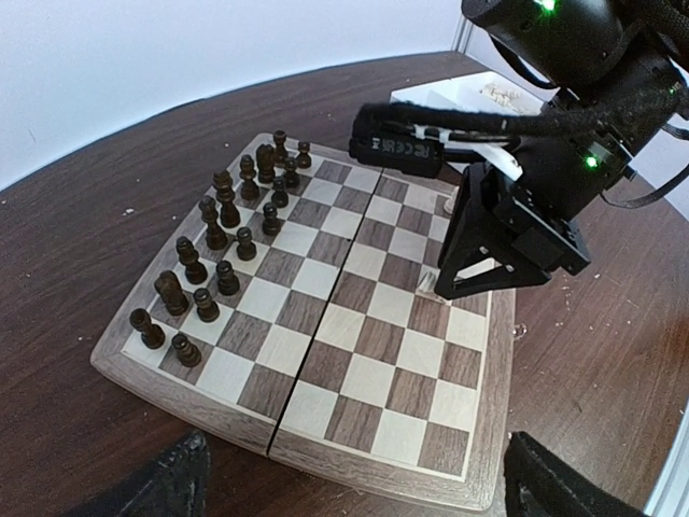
Only counting the approach direction, the board near [336, 366] is forward of the fingertip plane by 0.120m.
Along the gripper's pointing direction, the pawn near [140, 318] lies ahead of the fingertips by 0.105m.
The side of the gripper that the board near [336, 366] is on is the left.
The left/right gap between the gripper fingers and the pawn near [140, 318] measures 0.137m to the left.
